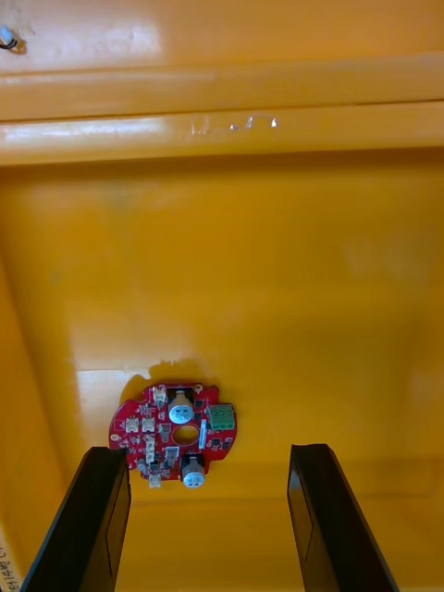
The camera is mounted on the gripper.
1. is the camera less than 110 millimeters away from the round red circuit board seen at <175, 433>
no
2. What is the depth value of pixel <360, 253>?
Close to 215 millimeters.
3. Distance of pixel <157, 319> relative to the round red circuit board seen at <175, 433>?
88 millimeters
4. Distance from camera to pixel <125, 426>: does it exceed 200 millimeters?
yes
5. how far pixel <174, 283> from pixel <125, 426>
Roughly 107 millimeters in a straight line.
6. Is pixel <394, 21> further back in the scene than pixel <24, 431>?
no
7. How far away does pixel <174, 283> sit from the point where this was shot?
Around 223 millimeters.
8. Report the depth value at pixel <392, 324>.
About 233 millimeters.
